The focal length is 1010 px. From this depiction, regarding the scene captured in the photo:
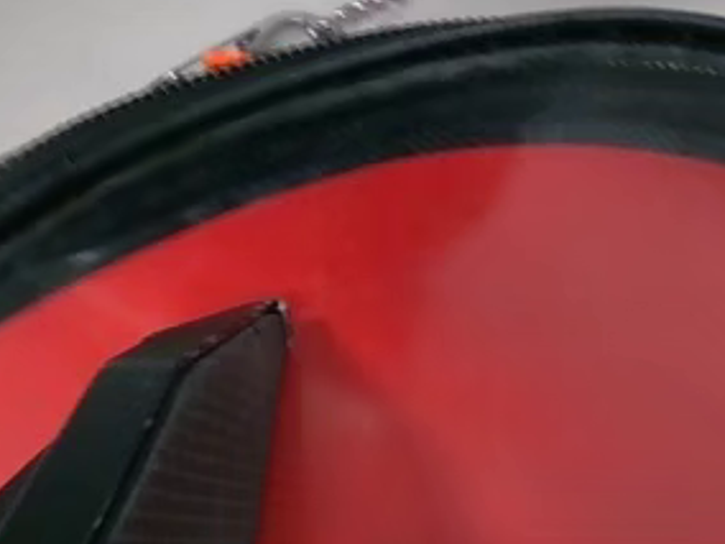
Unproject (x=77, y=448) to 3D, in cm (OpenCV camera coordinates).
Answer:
(-1.9, 1.2, 7.3)

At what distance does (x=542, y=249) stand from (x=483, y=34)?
0.096ft

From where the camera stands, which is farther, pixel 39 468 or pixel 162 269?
pixel 162 269

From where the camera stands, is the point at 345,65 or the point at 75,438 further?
the point at 345,65

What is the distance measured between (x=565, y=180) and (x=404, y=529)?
46 millimetres

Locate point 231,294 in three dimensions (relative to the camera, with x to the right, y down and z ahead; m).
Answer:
(-0.014, 0.002, 0.114)

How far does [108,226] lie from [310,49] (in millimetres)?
32

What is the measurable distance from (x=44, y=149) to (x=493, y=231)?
0.174 feet

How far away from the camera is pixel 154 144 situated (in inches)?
4.80

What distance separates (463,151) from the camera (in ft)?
0.395

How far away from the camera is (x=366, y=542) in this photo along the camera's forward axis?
0.095 meters

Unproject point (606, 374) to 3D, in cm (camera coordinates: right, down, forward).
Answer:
(2.5, 1.0, 10.2)

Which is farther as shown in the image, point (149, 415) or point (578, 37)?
point (578, 37)

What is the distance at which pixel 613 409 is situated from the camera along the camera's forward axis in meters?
0.100

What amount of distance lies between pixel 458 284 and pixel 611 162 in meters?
0.025

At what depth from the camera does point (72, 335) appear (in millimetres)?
113

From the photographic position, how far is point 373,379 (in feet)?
0.346

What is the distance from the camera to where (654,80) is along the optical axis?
118mm

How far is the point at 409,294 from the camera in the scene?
0.111 m

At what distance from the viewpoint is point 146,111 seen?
0.405ft
